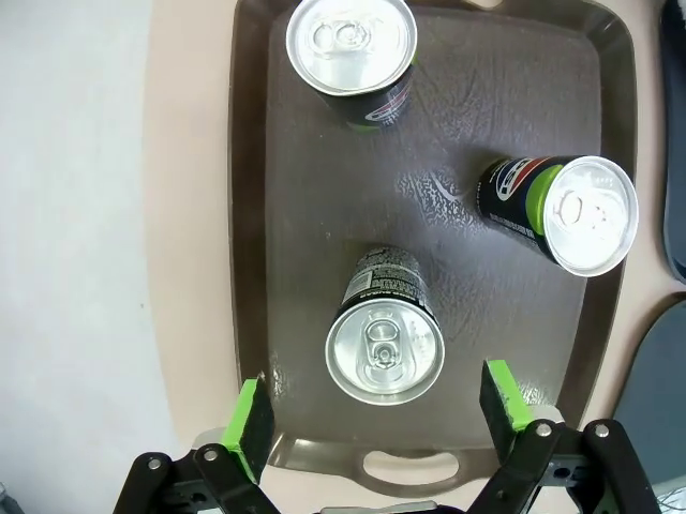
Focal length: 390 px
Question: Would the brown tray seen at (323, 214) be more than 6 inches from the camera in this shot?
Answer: Yes.

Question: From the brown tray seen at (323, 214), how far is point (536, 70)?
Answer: I get 7.9 inches.

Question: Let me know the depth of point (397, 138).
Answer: Estimated at 10.3 inches.

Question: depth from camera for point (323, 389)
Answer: The depth is 12.3 inches.

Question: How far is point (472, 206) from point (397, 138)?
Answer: Looks like 2.9 inches.

